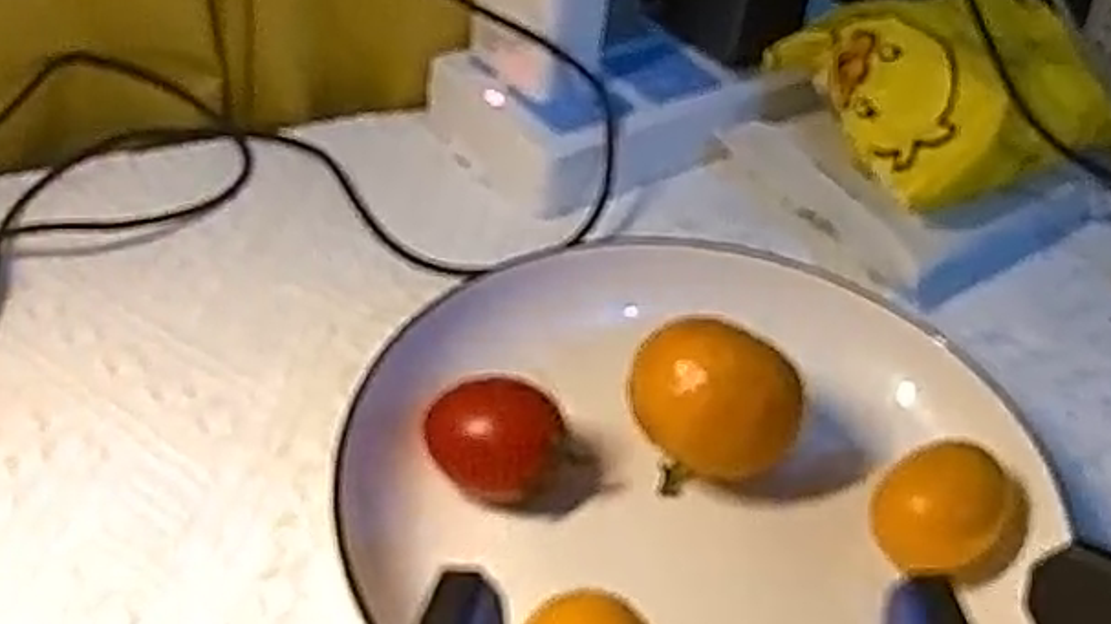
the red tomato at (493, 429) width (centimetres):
3.1
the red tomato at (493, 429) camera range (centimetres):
25.5
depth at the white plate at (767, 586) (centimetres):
26.6
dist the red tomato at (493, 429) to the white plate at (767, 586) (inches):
3.0
